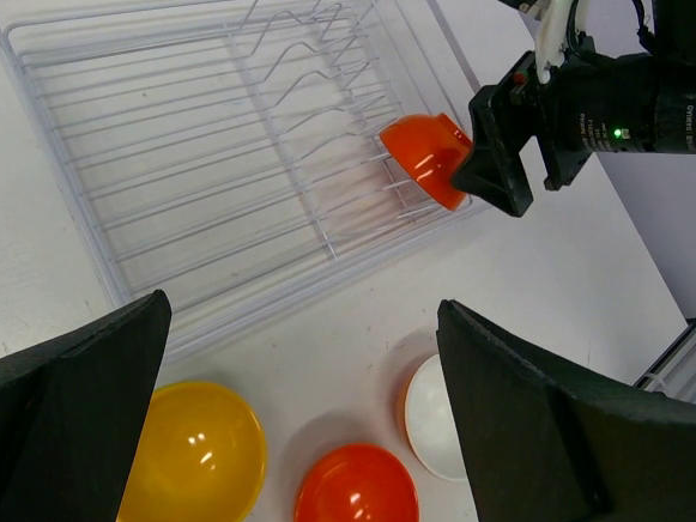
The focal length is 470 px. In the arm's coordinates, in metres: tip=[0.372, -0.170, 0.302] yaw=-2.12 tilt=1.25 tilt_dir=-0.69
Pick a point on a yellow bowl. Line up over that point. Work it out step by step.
Yellow bowl: pixel (195, 479)
Going straight down, the gripper lands at: (179, 372)
Gap right in the image ≈ 0.017 m
Gap up in the image ≈ -0.082 m
Image right, in the arm's axes = (cos(yaw), sin(yaw)) = (cos(-2.12), sin(-2.12)) = (-0.522, -0.853)
Image up, in the arm's axes = (-sin(yaw), cos(yaw)) = (0.853, -0.522)
Move = gap right × image right + gap up × image up = 0.017 × (-0.522, -0.853) + (-0.082) × (0.853, -0.522) = (-0.079, 0.028) m
New position = tip + move = (0.372, -0.170) + (-0.079, 0.028) = (0.293, -0.142) m
Length of the move = √((-0.079)² + 0.028²) = 0.084 m
Already lined up (within 0.02 m)? 0.084 ≥ 0.02, so no
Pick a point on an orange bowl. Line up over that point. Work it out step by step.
Orange bowl: pixel (430, 146)
Going straight down, the gripper lands at: (179, 372)
Gap right in the image ≈ 0.191 m
Gap up in the image ≈ 0.207 m
Image right, in the arm's axes = (cos(yaw), sin(yaw)) = (cos(-2.12), sin(-2.12)) = (-0.522, -0.853)
Image up, in the arm's axes = (-sin(yaw), cos(yaw)) = (0.853, -0.522)
Move = gap right × image right + gap up × image up = 0.191 × (-0.522, -0.853) + 0.207 × (0.853, -0.522) = (0.077, -0.271) m
New position = tip + move = (0.372, -0.170) + (0.077, -0.271) = (0.449, -0.441) m
Length of the move = √(0.077² + (-0.271)²) = 0.282 m
Already lined up (within 0.02 m)? 0.282 ≥ 0.02, so no
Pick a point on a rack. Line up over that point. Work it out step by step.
Rack: pixel (209, 110)
Going straight down, the gripper lands at: (179, 372)
Gap right in the image ≈ -0.002 m
Gap up in the image ≈ 0.256 m
Image right, in the arm's axes = (cos(yaw), sin(yaw)) = (cos(-2.12), sin(-2.12)) = (-0.522, -0.853)
Image up, in the arm's axes = (-sin(yaw), cos(yaw)) = (0.853, -0.522)
Move = gap right × image right + gap up × image up = -0.002 × (-0.522, -0.853) + 0.256 × (0.853, -0.522) = (0.219, -0.132) m
New position = tip + move = (0.372, -0.170) + (0.219, -0.132) = (0.591, -0.302) m
Length of the move = √(0.219² + (-0.132)²) = 0.256 m
Already lined up (within 0.02 m)? 0.256 ≥ 0.02, so no
